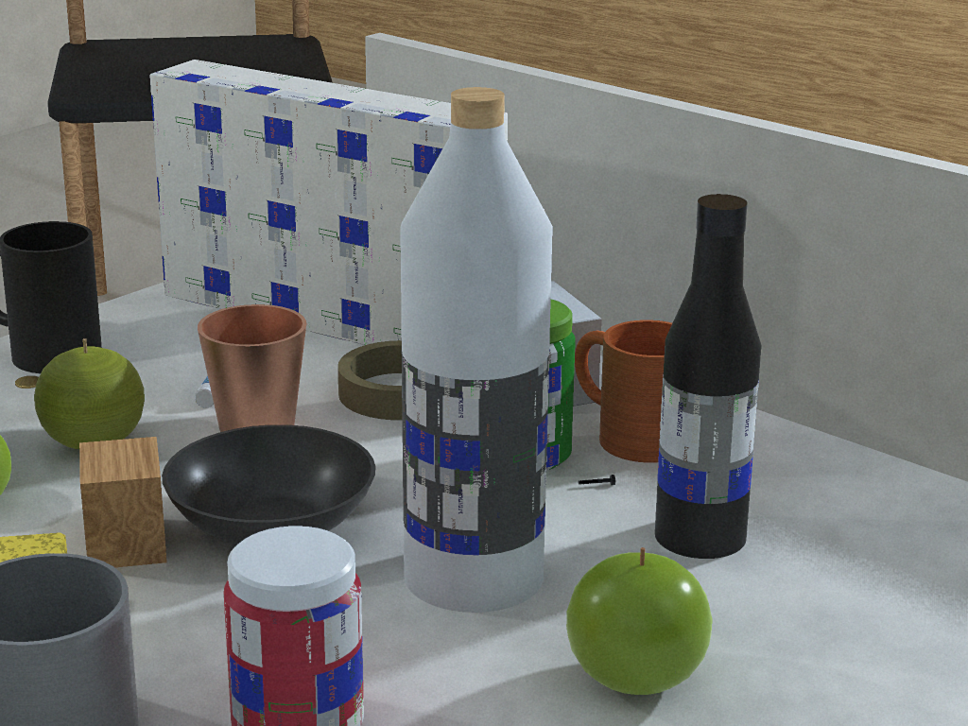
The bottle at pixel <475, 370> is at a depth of 3.4 feet.
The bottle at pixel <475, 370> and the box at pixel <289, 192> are 1.5 feet apart.
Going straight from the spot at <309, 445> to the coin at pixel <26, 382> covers 0.9 feet.
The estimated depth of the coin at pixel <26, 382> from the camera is 4.5 feet.
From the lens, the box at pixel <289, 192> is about 4.7 feet away.
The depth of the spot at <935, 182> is 4.4 feet.
